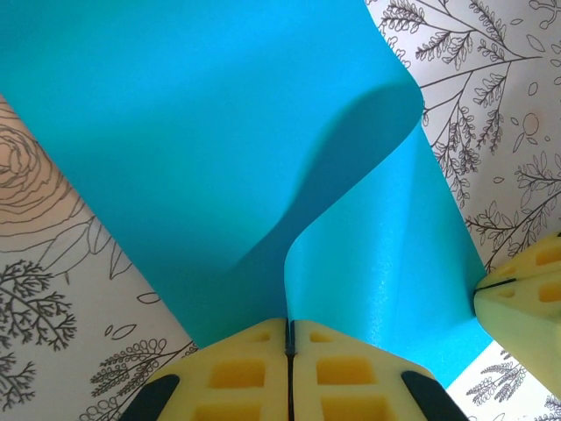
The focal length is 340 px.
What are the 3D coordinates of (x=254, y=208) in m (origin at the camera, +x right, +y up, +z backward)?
(-0.008, 0.001, -0.095)

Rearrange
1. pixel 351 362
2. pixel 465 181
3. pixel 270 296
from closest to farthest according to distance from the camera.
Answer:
1. pixel 351 362
2. pixel 270 296
3. pixel 465 181

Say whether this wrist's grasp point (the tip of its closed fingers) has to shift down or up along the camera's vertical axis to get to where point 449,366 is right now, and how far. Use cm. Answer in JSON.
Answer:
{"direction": "down", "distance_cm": 2.4}

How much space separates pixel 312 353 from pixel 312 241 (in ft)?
0.12

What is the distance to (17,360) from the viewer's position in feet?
0.26

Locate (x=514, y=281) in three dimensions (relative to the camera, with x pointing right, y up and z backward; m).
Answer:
(0.080, -0.025, -0.117)

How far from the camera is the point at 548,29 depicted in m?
0.14

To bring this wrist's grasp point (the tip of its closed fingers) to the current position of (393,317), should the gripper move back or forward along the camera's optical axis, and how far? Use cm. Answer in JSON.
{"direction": "forward", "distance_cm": 2.1}

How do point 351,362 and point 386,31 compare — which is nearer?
point 351,362

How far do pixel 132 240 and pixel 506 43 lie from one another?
147 mm

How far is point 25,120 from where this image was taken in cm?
7.6

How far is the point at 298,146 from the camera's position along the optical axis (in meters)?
0.10

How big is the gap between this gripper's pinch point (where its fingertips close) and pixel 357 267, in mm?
30

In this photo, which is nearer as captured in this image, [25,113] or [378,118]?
[25,113]

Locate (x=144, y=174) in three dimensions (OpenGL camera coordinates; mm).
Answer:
(-35, 9, -84)

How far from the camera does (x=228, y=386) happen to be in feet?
0.23

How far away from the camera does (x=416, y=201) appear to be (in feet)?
0.38

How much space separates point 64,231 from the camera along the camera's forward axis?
3.16 inches

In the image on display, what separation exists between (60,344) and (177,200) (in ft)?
0.15

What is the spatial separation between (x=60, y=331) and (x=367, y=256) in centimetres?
8.6

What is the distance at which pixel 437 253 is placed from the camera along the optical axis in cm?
12.2

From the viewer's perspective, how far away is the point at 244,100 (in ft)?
0.30

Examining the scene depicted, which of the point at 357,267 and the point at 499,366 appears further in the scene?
the point at 499,366

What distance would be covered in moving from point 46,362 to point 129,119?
61mm

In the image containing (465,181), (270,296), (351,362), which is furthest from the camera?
(465,181)

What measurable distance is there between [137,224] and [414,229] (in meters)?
0.09

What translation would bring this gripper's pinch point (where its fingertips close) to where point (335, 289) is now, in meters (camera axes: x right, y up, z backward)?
(0.014, 0.010, -0.011)
